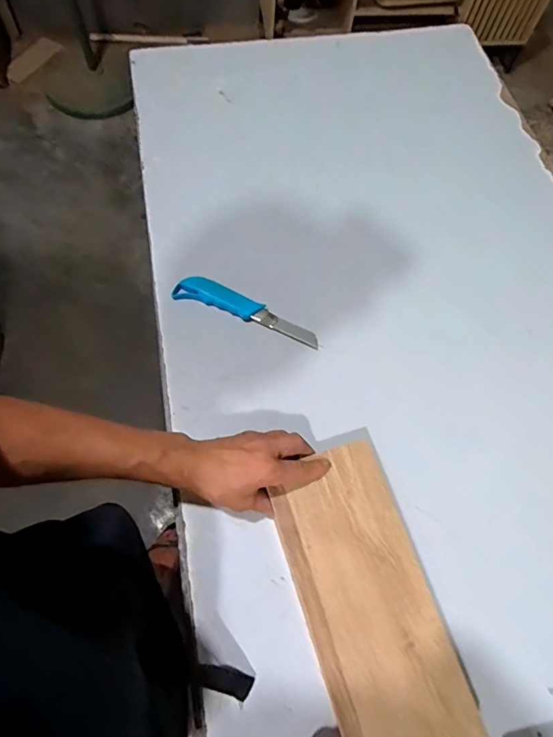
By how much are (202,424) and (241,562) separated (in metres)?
0.17

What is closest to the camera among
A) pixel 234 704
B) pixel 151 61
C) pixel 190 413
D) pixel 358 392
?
pixel 234 704

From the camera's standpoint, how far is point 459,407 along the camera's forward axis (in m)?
0.69

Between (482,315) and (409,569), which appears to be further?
(482,315)

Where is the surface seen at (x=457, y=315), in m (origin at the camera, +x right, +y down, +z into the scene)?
(0.268, -0.080, 0.698)

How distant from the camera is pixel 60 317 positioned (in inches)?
69.18

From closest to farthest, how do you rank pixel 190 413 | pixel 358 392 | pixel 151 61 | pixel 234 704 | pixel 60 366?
pixel 234 704, pixel 190 413, pixel 358 392, pixel 151 61, pixel 60 366

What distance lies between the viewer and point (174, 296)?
66.9 cm

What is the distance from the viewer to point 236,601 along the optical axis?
0.53 m

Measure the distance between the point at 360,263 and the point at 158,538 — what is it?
3.598 ft

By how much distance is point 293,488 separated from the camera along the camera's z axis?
1.780 ft

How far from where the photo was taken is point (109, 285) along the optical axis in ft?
5.75

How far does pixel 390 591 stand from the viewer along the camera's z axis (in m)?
0.51

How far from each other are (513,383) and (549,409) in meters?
0.06

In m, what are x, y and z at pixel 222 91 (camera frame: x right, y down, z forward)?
(-0.098, -0.499, 0.824)

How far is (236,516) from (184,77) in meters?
0.74

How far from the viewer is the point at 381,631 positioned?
492 millimetres

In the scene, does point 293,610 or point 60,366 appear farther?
point 60,366

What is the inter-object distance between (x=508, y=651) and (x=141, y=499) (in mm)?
1075

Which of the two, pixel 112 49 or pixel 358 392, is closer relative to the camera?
pixel 358 392

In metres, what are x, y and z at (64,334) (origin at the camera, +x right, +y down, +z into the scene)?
(-0.810, -0.131, 1.792)

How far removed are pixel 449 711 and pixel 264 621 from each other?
0.19m

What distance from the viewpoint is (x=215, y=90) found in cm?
82.0
